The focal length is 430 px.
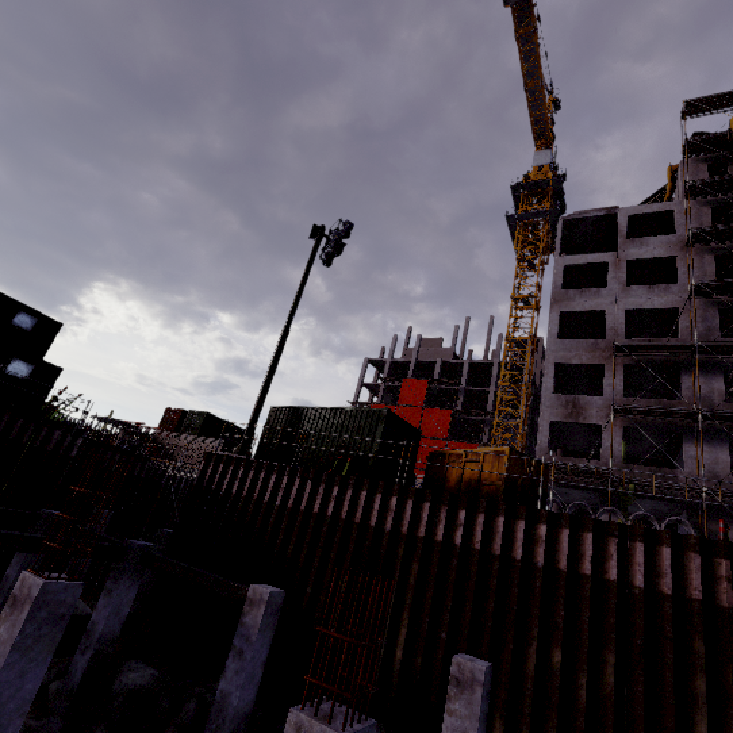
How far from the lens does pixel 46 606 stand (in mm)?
6268

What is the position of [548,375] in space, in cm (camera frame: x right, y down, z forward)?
(1202, 59, 2791)

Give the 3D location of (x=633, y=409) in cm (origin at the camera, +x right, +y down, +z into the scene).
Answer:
(1471, 235, 2311)

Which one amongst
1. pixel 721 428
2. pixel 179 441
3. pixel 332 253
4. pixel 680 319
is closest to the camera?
pixel 332 253

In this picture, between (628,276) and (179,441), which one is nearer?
(628,276)

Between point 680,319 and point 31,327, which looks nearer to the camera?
point 31,327

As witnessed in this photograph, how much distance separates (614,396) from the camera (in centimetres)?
2545

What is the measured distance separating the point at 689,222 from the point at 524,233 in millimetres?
23803

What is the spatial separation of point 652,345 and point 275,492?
22745mm

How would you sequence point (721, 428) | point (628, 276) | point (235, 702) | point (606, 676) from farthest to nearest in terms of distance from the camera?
point (628, 276) → point (721, 428) → point (235, 702) → point (606, 676)

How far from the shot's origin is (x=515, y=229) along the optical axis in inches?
1941

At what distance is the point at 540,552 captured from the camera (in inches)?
394

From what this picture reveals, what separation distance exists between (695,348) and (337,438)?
70.6ft

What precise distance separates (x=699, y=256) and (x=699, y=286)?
3.48 metres

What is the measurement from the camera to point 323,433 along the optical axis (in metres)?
14.8

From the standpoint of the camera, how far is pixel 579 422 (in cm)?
2574

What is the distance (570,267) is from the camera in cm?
3169

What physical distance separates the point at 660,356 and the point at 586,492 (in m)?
9.48

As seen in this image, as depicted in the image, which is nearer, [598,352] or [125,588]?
[125,588]

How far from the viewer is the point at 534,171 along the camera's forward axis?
5122 centimetres

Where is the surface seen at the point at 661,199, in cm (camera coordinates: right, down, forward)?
(2396, -1350, 3384)

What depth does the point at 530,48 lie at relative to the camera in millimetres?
43226

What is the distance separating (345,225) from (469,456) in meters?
11.9
